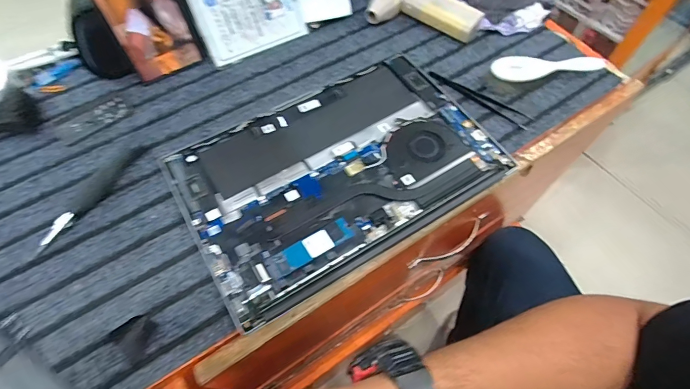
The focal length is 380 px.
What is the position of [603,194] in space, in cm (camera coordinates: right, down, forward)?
(90.6, -0.1, 133.5)

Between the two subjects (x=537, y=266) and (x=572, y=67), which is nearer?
(x=572, y=67)

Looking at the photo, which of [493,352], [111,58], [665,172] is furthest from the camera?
[665,172]

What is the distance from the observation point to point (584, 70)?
0.486 m

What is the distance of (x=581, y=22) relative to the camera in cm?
97.2

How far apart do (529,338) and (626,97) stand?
376mm

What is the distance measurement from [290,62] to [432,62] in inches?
7.35

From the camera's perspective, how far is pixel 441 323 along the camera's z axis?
3.575 feet

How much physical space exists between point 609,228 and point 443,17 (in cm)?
120.2

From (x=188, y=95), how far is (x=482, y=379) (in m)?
0.436

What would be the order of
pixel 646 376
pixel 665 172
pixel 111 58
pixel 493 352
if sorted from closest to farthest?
pixel 493 352 → pixel 646 376 → pixel 111 58 → pixel 665 172

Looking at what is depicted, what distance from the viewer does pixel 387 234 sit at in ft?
1.216

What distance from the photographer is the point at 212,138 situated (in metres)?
0.429

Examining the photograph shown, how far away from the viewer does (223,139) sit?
42.7cm

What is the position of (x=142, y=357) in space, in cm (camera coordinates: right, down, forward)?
(-17.1, 13.8, 32.3)

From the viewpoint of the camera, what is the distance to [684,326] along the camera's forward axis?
28.5cm

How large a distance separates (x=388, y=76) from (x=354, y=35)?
10.3cm

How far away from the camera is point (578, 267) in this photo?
4.489ft

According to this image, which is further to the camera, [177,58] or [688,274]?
[688,274]

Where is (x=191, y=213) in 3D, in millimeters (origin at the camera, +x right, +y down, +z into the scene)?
(-151, 18, 376)

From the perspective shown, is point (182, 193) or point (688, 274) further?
point (688, 274)

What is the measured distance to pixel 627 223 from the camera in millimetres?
1318

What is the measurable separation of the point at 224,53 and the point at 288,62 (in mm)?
82
